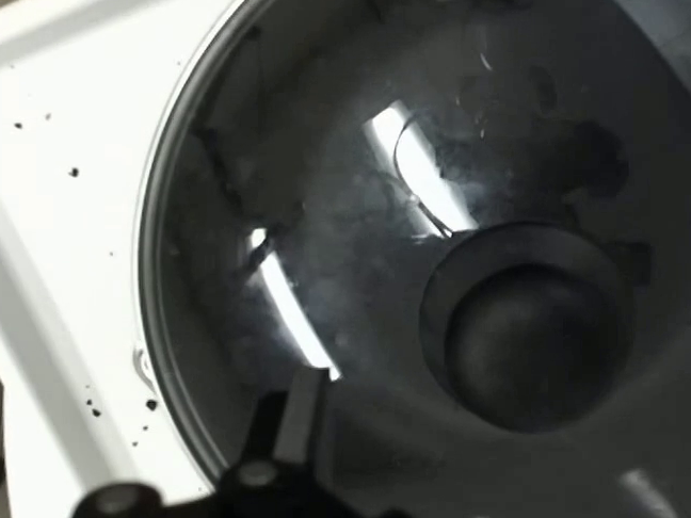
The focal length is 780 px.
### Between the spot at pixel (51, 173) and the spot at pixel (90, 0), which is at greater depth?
The spot at pixel (51, 173).

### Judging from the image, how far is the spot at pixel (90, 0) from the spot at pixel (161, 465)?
24.9 cm.

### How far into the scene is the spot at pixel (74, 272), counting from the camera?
43.8 cm.

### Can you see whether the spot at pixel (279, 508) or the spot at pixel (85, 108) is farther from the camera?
The spot at pixel (85, 108).

